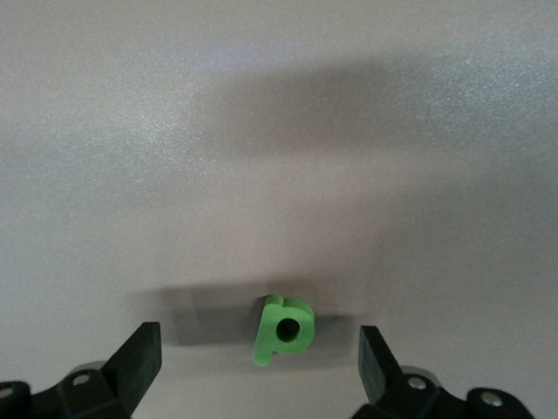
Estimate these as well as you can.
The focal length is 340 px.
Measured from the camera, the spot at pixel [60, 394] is 9.8 cm away.
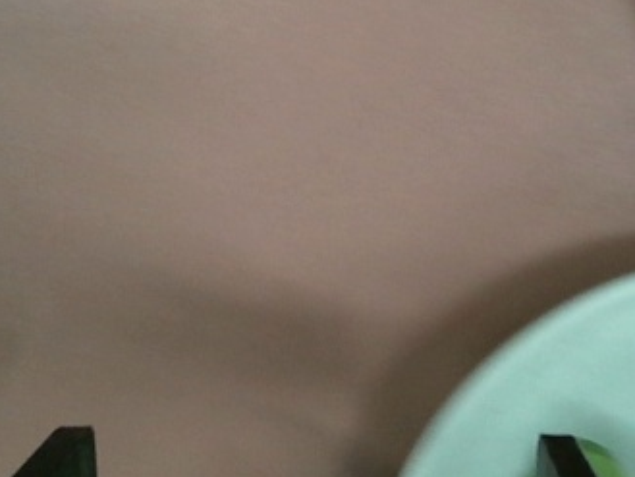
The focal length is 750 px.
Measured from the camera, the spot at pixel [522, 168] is 21.2 cm away.
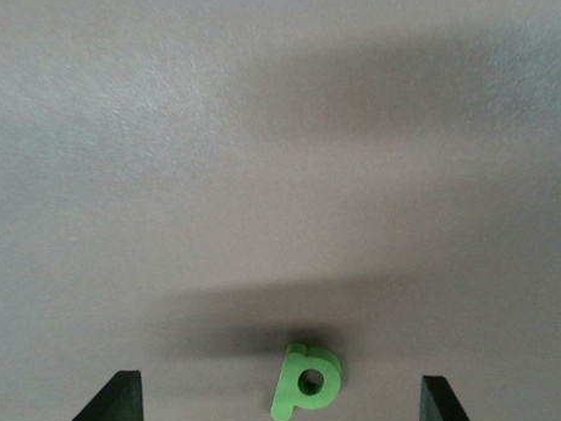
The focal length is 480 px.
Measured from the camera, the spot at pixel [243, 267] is 18.7 cm away.
